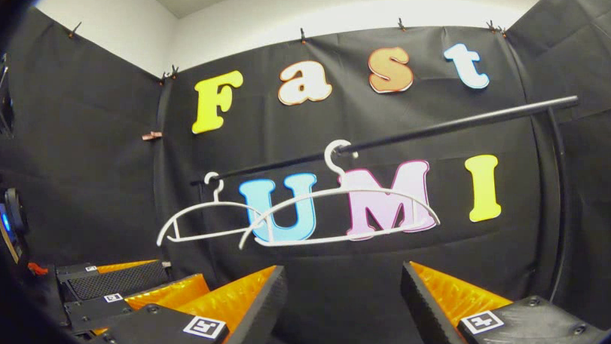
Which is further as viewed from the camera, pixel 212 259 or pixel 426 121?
pixel 212 259

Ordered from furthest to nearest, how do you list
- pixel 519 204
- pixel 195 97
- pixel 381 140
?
pixel 195 97 → pixel 519 204 → pixel 381 140

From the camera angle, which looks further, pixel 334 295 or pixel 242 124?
pixel 242 124

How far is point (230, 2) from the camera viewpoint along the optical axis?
5.693 feet

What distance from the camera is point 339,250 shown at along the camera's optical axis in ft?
2.761

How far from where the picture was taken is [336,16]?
1.498m

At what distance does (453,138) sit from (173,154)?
121.9cm

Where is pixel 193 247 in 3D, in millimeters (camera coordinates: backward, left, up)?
(-959, 513, -388)

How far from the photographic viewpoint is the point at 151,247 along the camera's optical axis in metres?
0.869

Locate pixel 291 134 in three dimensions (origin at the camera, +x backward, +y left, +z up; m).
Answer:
(-0.943, 0.055, 0.165)

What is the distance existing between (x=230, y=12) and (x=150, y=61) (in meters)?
0.887

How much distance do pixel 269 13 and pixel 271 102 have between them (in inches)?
52.91

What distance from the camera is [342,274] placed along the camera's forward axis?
825 mm

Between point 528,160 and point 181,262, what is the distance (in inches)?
64.91

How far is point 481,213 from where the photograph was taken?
2.427 ft

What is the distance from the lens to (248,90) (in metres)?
1.006

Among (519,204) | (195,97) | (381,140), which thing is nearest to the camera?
(381,140)

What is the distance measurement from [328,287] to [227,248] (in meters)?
0.446

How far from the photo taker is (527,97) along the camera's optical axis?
764 mm

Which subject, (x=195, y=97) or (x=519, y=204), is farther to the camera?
(x=195, y=97)

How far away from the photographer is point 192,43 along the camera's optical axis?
5.544 ft

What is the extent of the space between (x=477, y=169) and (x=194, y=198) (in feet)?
3.852

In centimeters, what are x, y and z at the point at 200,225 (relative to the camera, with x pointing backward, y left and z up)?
(-97.7, 46.7, -26.8)
